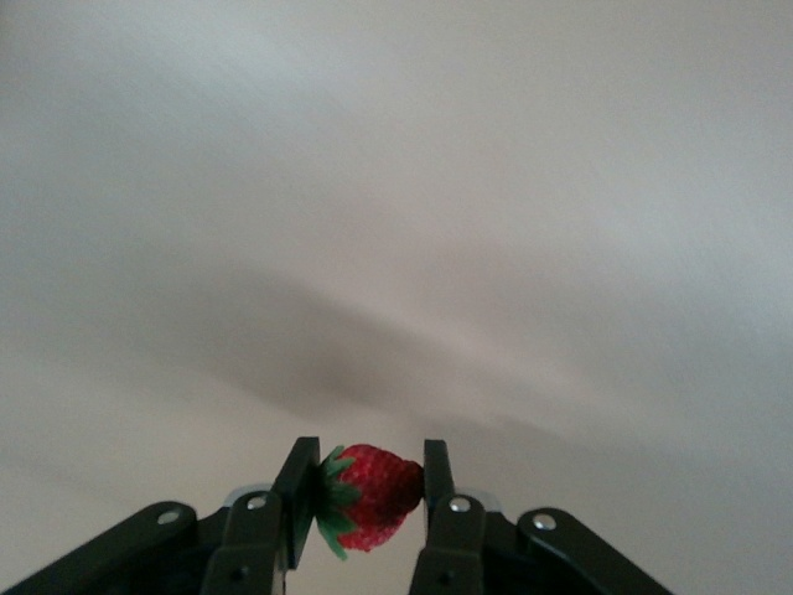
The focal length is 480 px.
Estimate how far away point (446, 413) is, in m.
0.208
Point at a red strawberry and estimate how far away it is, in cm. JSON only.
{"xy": [382, 493], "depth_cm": 13.7}
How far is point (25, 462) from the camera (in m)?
0.238
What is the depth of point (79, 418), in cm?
22.8
